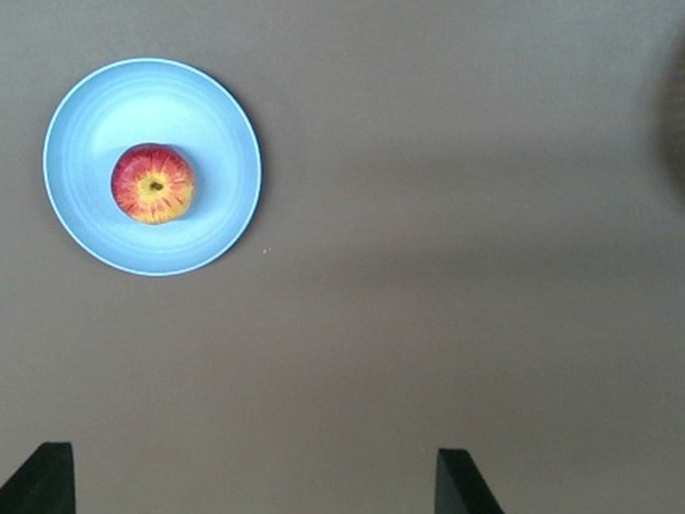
- Report the distance the apple at x=151, y=180 lies ahead of the fingertips along the gripper's heading. (in mm) Roughly is fine. Leave out the unit.
= 371
- How far must the end effector travel sideways and vertically to aim directly at the apple at x=151, y=180? (in mm) Roughly is fine. Leave out the unit. Count left and down as positive.
= [113, -91]
